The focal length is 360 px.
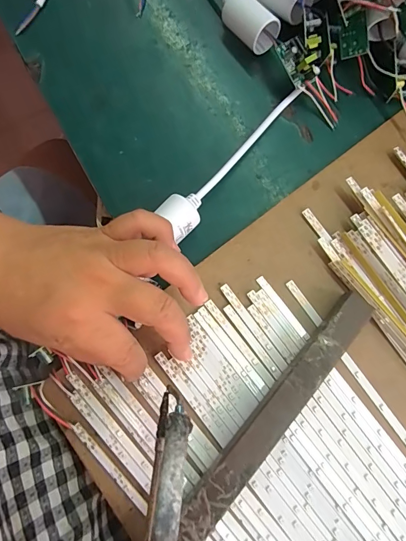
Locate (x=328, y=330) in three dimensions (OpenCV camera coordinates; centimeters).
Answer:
(8.2, 3.9, 23.9)

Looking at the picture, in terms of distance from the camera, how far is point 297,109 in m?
0.29

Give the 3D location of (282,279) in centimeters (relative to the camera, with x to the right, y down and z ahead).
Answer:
(5.7, 0.6, 26.1)

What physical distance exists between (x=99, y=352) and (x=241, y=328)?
9.9cm

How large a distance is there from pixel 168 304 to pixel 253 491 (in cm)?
13.7

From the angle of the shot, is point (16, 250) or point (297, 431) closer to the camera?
point (16, 250)

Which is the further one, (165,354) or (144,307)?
(165,354)

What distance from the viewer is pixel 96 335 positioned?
0.20 metres

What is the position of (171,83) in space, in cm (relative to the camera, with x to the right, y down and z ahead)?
(-2.6, -15.5, 29.5)

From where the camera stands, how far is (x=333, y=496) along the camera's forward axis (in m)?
0.24

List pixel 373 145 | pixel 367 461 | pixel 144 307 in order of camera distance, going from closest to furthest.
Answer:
pixel 144 307 < pixel 367 461 < pixel 373 145

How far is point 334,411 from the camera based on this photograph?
246mm

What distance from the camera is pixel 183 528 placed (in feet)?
0.71

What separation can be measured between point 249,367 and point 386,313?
0.10m

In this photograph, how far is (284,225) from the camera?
0.879ft

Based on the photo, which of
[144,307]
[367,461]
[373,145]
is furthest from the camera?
[373,145]

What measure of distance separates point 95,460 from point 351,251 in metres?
0.22

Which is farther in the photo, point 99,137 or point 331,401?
point 99,137

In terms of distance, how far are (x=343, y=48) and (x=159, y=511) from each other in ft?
1.11

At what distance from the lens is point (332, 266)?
0.838ft

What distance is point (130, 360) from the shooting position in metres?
0.21

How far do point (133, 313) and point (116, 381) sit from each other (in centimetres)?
7.2

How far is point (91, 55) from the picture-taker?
0.30 m
